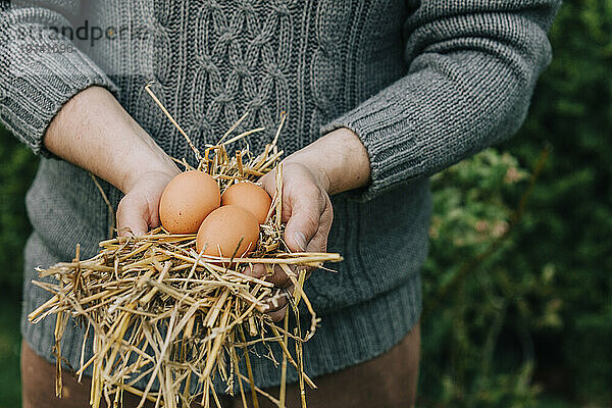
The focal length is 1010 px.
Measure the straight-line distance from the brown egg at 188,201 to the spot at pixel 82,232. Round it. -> Best guess: 18 cm.
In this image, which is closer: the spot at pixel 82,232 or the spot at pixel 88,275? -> The spot at pixel 88,275 is nearer the lens.
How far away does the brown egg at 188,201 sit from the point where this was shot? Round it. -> About 83 cm from the camera.
